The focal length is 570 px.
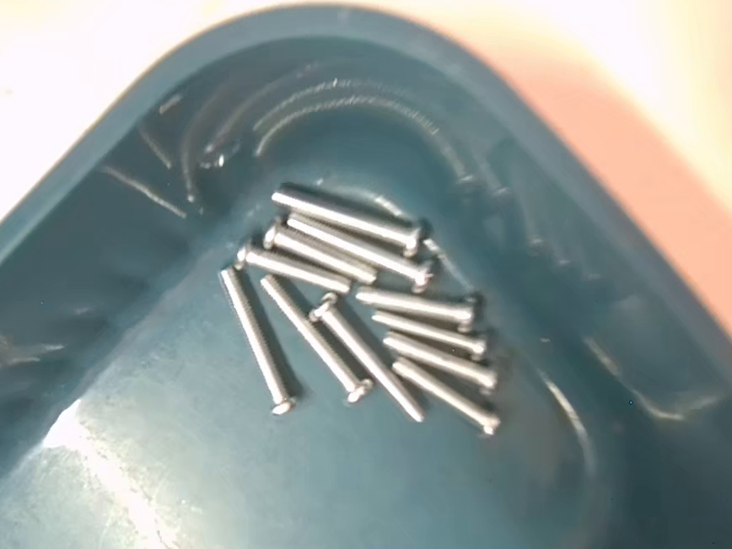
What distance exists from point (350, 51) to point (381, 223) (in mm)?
57

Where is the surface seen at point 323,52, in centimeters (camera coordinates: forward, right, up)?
(11.6, -0.9, 3.9)

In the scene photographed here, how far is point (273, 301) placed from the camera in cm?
16.6

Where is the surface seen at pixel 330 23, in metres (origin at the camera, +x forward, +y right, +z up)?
(0.111, -0.007, 0.043)

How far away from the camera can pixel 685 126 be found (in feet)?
0.558

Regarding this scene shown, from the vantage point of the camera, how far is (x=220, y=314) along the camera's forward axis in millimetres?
166

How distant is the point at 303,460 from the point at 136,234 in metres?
0.076

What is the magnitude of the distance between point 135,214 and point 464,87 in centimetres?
7.7

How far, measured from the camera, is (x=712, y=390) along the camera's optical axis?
109mm

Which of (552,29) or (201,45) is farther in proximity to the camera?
(552,29)

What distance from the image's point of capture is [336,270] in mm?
166

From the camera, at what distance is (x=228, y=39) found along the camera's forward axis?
111mm

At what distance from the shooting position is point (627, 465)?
0.160m

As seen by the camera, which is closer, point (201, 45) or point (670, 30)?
point (201, 45)

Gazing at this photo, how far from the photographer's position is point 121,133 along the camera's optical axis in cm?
11.2

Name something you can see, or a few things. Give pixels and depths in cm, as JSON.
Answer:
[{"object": "screws", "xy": [369, 296], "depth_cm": 16.5}]

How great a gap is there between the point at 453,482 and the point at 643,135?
10.8cm

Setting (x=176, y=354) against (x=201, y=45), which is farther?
(x=176, y=354)
